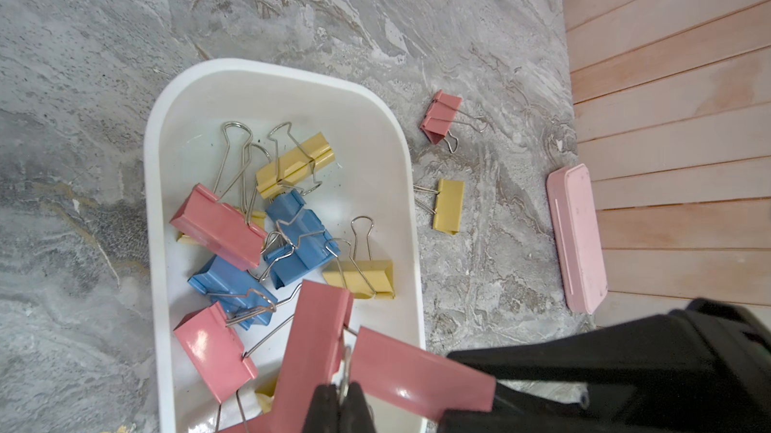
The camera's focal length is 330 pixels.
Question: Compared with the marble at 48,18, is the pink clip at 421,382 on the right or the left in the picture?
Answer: Right

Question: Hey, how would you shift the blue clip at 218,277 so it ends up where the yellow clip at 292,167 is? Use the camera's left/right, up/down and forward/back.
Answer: 0.040 meters to the right, 0.062 meters up, 0.017 meters forward

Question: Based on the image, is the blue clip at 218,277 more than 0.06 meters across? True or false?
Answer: False

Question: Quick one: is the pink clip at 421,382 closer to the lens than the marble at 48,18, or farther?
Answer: Closer

